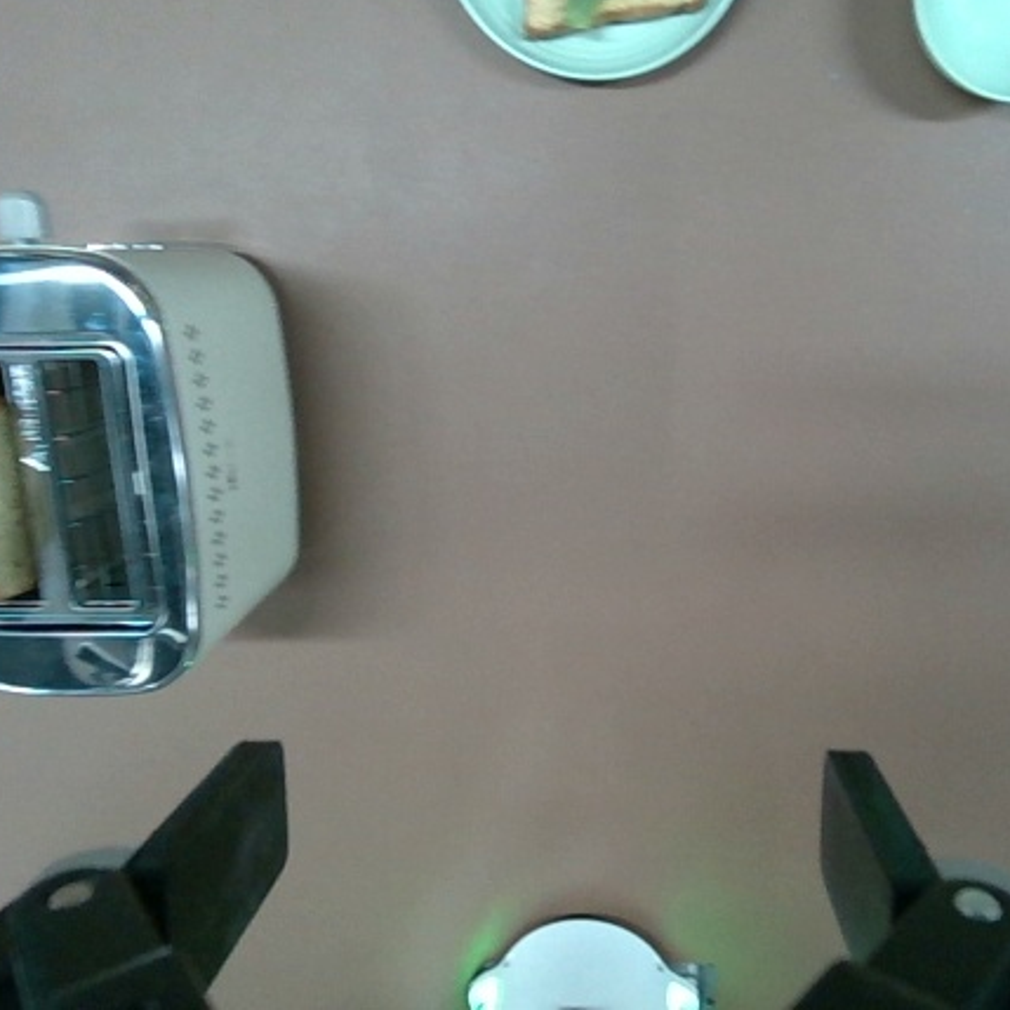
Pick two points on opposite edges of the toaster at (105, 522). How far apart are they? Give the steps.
Physical size ≈ 25.1 cm
Opposite edges: (71, 248), (126, 692)
Apparent size = sqrt((126 - 71)^2 + (692 - 248)^2) = 447 px
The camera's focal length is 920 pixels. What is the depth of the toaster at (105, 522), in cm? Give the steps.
Distance = focal length * physical size / apparent size = 920 * 25.1 / 447 = 51.7 cm
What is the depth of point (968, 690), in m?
0.697
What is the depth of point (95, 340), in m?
0.470
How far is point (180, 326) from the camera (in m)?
0.492
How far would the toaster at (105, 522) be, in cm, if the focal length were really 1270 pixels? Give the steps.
Distance = focal length * physical size / apparent size = 1270 * 25.1 / 447 = 71.3 cm
